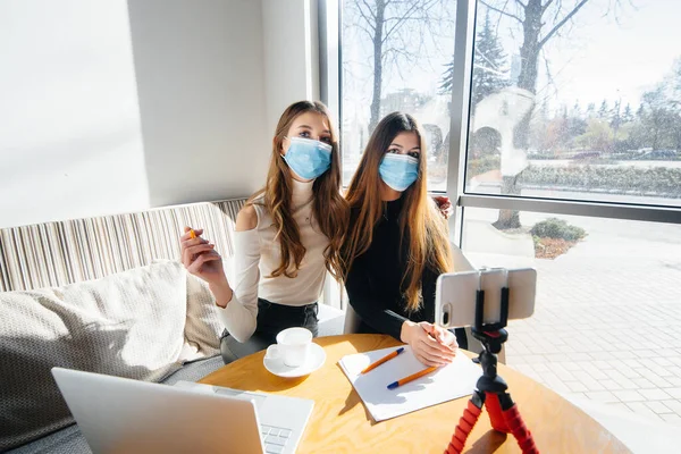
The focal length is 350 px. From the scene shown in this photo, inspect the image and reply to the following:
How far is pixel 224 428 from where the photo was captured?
1.60 ft

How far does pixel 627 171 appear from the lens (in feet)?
5.17

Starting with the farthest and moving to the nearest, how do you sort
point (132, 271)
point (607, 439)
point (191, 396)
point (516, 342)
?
point (516, 342), point (132, 271), point (607, 439), point (191, 396)

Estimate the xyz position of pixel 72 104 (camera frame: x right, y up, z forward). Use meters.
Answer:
(-1.15, 0.52, 1.51)

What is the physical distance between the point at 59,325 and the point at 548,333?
2334 millimetres

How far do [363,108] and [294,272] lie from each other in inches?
56.4

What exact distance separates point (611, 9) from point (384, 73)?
112cm

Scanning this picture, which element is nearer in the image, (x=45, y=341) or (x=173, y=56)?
(x=45, y=341)

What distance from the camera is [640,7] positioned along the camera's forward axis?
149 centimetres

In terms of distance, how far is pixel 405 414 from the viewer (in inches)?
27.4

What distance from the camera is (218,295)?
103 centimetres

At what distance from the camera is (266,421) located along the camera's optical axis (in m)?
0.69

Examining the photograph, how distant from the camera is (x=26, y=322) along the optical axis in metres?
1.10

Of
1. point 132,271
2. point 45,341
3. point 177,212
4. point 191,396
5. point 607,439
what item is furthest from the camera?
point 177,212

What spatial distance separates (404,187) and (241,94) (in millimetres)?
1446

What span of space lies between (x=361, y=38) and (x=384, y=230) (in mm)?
1564

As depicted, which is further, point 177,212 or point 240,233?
point 177,212

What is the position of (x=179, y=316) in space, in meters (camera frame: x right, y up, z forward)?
(-0.67, -0.37, 1.47)

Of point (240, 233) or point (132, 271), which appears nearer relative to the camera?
point (240, 233)

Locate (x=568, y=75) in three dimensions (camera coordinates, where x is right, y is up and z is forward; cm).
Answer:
(108, 72, 167)

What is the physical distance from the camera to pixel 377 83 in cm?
223

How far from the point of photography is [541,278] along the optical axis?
77.2 inches

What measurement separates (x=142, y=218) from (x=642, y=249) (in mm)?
2341
